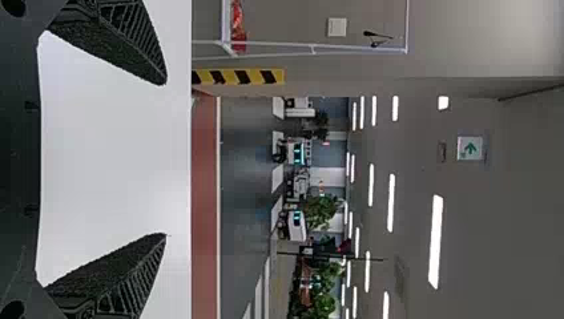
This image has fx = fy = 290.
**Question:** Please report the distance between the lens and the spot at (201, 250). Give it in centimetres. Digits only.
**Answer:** 293.6

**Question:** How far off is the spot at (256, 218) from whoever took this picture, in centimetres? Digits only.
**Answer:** 515.8

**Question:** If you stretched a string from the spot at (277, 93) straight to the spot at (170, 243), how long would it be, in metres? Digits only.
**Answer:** 2.248

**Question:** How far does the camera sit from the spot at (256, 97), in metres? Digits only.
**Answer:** 4.968

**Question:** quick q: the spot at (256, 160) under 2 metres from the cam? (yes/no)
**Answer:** no

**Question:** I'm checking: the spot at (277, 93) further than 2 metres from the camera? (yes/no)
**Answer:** yes

